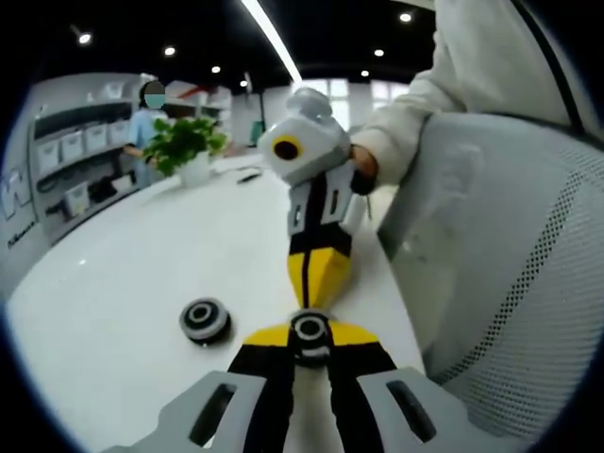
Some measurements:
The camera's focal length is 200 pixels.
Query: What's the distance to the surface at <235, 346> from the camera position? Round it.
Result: 5 inches
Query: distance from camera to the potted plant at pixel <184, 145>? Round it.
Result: 23 inches
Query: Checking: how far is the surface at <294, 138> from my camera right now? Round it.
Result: 6 inches
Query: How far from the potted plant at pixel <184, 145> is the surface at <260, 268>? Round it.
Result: 26 inches
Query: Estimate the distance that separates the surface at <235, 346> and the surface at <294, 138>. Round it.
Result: 7 inches
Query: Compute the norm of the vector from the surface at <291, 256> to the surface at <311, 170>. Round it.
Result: 3 inches
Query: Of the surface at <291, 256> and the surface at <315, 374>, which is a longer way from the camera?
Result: The surface at <291, 256>
